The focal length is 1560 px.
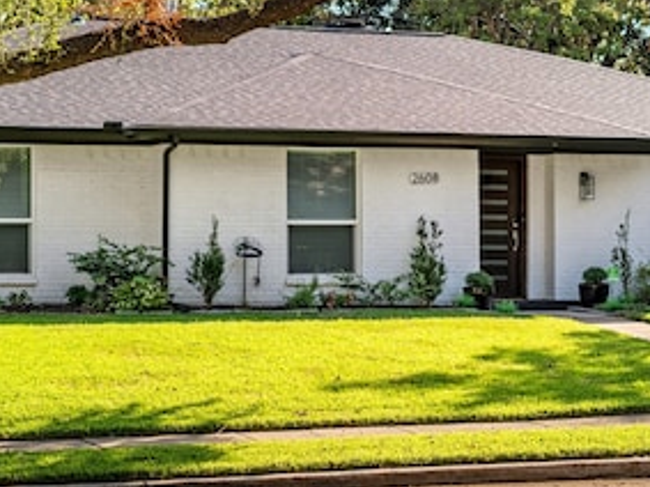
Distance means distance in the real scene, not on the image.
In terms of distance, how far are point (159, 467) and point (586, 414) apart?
14.1 ft

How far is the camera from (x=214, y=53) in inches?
1035

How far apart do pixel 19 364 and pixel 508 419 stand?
5.21 meters

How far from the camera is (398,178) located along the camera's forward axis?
2311 cm

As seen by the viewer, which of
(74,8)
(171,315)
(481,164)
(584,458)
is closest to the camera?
(584,458)

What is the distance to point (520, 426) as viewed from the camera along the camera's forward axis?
1286 centimetres

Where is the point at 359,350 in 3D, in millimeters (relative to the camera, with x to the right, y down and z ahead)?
(374, 1151, 16911)

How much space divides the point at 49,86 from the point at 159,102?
5.89 feet

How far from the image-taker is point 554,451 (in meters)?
11.4

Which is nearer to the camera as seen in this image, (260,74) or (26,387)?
(26,387)

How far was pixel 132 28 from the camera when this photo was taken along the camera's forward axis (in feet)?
43.0

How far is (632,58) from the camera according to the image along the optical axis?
50878mm

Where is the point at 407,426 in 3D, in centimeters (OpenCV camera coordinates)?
(68, 149, 1285)

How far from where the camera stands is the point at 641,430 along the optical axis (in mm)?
12239

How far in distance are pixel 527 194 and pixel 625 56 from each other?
2758 centimetres

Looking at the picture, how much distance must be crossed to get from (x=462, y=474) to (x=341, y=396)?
3.18 meters

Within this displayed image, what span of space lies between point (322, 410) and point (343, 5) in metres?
40.6

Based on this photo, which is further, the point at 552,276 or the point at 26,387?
the point at 552,276

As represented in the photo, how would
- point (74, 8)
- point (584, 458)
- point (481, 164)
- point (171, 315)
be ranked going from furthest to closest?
point (481, 164), point (171, 315), point (74, 8), point (584, 458)

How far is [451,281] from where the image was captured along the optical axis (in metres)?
23.2

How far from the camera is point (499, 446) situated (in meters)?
11.6

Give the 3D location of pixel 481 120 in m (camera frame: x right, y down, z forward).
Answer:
(2.37, -1.86, 23.51)
